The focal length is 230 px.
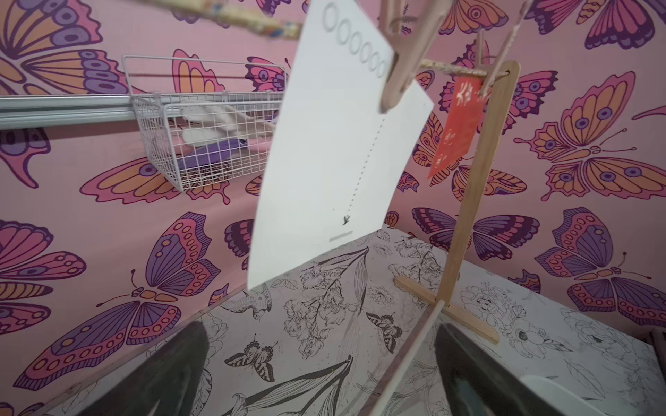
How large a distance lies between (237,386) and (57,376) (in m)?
0.290

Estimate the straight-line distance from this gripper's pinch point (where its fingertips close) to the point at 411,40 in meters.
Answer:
0.126

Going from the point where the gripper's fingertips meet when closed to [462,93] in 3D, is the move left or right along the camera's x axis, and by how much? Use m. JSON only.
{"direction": "right", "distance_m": 0.131}

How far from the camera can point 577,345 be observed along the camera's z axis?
0.470m

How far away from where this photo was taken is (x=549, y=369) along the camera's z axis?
42.8 centimetres

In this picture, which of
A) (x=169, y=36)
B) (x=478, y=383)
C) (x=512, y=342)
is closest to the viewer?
(x=478, y=383)

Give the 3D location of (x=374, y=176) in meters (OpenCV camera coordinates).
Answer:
(0.033, -0.016, 0.149)

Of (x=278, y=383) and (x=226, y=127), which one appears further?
(x=278, y=383)

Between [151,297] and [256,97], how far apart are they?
41.0 cm

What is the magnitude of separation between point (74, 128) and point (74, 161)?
0.041 m

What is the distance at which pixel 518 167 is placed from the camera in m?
0.589

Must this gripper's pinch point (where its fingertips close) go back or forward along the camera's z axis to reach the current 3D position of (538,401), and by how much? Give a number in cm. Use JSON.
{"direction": "back", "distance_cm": 3.7}

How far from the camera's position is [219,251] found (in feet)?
1.727

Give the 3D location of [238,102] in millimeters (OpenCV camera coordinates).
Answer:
(-147, -167, 412)

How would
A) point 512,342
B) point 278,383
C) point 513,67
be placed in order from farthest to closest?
point 512,342 > point 278,383 > point 513,67

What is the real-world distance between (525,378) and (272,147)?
0.503 meters

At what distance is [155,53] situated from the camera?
0.346 meters

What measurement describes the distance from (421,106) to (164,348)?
181 millimetres

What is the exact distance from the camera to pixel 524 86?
1.769 feet

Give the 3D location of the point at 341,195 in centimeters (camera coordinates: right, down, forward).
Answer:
(1.0, -0.4, 12.6)

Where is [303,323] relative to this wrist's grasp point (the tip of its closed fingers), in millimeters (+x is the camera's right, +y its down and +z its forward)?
(-41, 187, 399)

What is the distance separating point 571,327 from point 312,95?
0.744 meters

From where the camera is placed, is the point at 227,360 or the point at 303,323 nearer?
the point at 227,360

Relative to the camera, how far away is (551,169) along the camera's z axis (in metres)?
0.546

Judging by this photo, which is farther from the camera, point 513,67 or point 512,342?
point 512,342

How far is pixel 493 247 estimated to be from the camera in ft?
2.236

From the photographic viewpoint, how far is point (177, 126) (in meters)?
0.333
